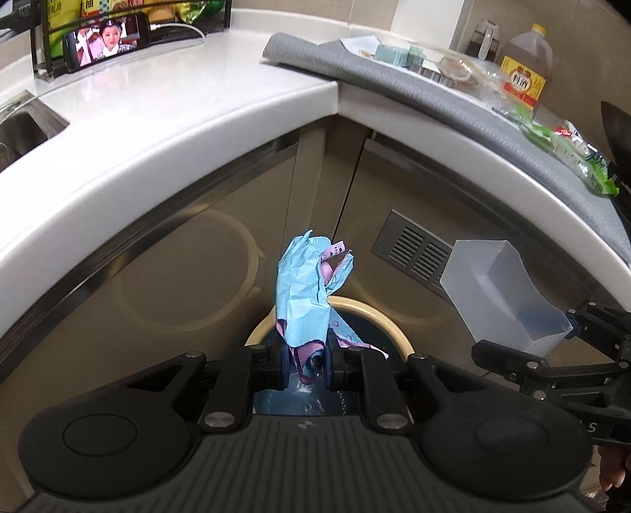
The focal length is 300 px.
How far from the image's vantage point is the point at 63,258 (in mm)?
128

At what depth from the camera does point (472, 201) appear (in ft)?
1.008

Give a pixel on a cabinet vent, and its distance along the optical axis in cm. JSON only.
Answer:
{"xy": [418, 253], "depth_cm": 39.9}

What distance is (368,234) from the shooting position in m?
0.437

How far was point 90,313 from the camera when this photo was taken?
0.570 feet

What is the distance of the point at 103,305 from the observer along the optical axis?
184 mm

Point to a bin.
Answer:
(391, 324)

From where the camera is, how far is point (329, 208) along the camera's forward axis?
45.2 centimetres

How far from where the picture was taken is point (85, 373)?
189 millimetres

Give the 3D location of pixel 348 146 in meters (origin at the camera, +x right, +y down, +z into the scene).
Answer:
(0.054, -0.157, 0.369)

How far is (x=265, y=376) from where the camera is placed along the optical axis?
0.311ft

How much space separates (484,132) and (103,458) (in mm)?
342

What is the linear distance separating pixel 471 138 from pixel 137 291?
351mm

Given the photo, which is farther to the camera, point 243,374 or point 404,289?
point 404,289

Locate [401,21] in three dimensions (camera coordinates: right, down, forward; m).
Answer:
(0.236, -0.607, 0.522)

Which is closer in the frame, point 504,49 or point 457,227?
point 457,227

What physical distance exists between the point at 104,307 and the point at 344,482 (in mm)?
219

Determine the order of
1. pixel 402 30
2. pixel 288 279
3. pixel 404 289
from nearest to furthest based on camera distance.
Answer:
pixel 288 279 < pixel 404 289 < pixel 402 30

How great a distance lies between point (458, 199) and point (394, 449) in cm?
33.5
